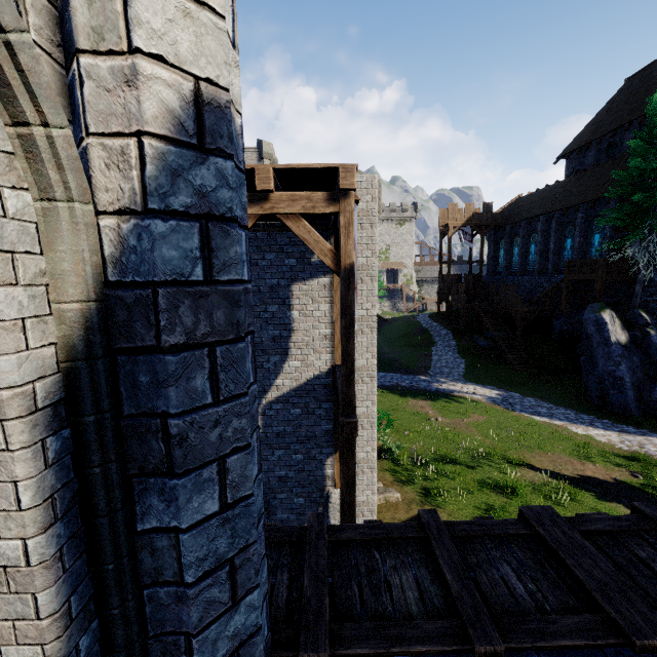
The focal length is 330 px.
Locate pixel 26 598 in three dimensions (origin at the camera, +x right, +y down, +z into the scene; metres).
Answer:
(-0.95, 0.85, 1.03)

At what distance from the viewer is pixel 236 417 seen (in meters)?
1.43

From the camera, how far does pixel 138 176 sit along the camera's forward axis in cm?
111

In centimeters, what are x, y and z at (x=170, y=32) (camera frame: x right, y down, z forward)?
(-53, -100, 111)

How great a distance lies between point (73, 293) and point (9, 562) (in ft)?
2.80

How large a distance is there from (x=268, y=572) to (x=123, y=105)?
294 centimetres

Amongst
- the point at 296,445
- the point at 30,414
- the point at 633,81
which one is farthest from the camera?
the point at 633,81

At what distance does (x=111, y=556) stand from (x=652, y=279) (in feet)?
98.2

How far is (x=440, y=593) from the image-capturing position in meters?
2.28

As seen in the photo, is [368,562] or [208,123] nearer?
[208,123]

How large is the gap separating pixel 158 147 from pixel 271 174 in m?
4.57

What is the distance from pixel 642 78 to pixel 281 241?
37899 millimetres

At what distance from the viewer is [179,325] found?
1216 millimetres

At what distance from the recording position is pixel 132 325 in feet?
3.91

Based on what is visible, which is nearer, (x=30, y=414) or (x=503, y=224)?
(x=30, y=414)

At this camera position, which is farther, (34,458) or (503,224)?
(503,224)

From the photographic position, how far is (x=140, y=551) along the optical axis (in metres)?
1.32

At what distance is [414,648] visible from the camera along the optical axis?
6.31 ft

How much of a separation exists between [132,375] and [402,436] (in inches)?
683

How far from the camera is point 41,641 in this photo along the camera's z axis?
106 cm

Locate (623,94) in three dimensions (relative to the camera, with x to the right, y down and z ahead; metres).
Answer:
(25.84, -20.45, 28.77)

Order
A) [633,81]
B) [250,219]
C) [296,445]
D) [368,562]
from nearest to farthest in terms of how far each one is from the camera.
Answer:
[368,562] < [250,219] < [296,445] < [633,81]

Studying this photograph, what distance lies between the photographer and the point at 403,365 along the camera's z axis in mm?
29844
